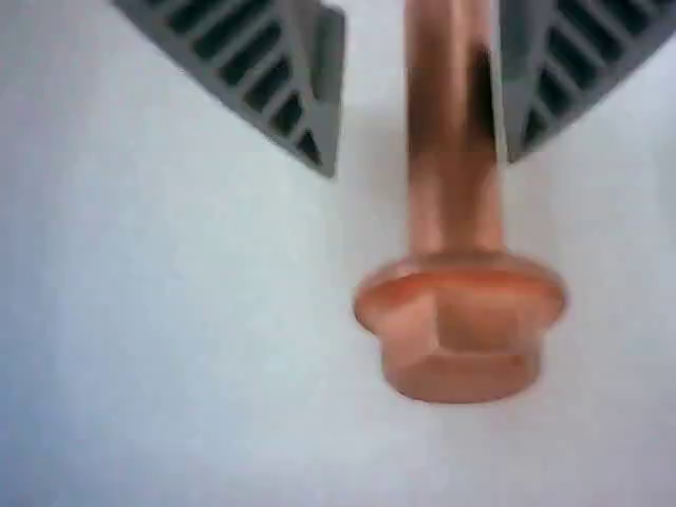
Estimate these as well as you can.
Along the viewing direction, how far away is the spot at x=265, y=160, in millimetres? 125 millimetres
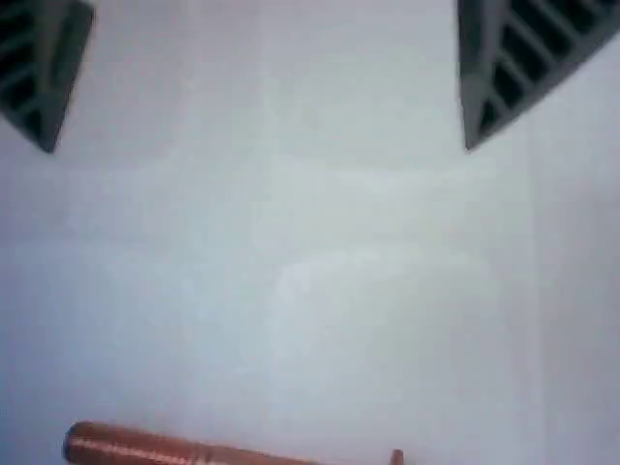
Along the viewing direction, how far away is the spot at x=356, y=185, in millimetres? 207 millimetres
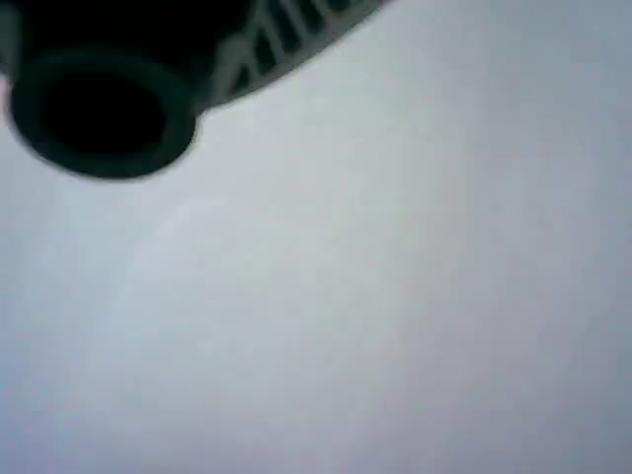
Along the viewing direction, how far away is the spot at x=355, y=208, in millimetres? 223 millimetres
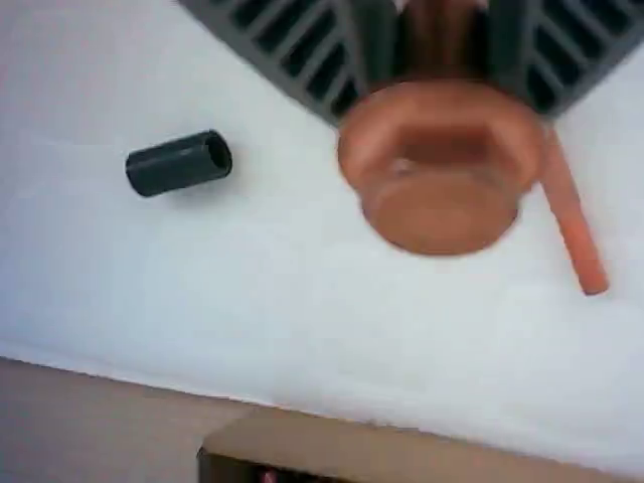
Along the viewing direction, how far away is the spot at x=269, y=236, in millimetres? 300 millimetres
